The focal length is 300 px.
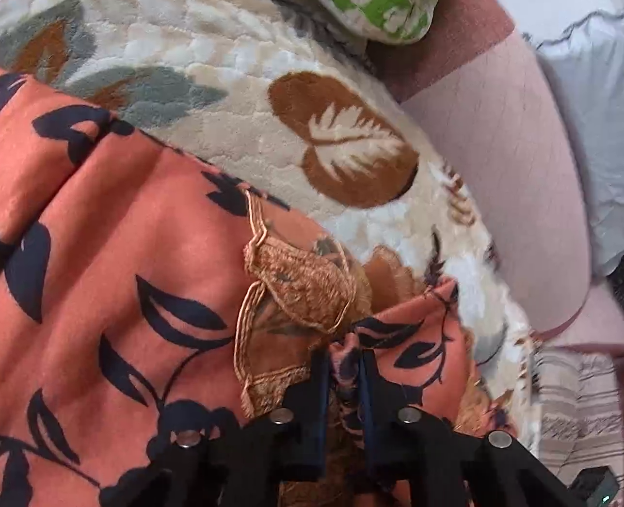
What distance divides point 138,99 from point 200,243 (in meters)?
0.074

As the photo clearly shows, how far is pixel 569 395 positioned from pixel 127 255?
89.2cm

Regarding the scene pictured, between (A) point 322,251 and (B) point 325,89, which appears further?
(B) point 325,89

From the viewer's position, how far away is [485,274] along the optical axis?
13.38 inches

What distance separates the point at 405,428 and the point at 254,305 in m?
0.060

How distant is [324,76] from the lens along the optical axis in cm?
18.6

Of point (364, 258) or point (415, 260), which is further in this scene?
point (415, 260)

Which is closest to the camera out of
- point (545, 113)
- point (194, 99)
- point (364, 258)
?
point (194, 99)

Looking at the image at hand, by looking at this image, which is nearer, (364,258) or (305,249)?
(305,249)

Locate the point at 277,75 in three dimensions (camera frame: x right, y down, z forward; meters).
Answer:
(-0.023, -0.106, 0.154)

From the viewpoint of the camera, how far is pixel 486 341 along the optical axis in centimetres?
29.1

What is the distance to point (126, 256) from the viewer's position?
7.2 cm

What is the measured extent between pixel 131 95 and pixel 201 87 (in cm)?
3.5

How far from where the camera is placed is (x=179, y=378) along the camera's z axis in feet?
0.256

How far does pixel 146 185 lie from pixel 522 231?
1.627ft

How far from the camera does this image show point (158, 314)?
0.076m

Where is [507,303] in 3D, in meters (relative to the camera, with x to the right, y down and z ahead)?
(0.321, 0.077, 0.409)

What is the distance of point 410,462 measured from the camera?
0.183 feet

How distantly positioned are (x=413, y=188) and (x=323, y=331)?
17.4cm

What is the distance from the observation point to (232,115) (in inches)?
5.12

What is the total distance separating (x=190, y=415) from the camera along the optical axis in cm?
7.8

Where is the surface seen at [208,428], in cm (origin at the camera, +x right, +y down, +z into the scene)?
(-3.6, 5.6, 8.1)

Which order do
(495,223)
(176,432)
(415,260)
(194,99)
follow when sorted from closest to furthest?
1. (176,432)
2. (194,99)
3. (415,260)
4. (495,223)
